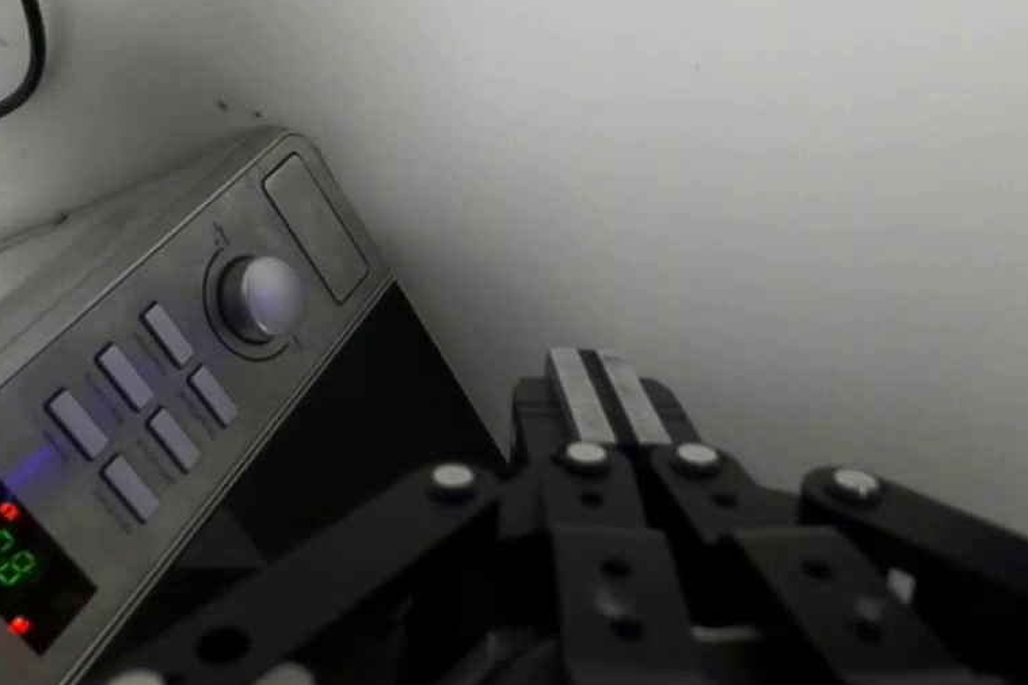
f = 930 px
Which of the round knob or the lit green display does not have the other one to its left, from the camera's view?

the lit green display

Starting above the lit green display, does the gripper need to move right in the image to reach the round knob?

yes

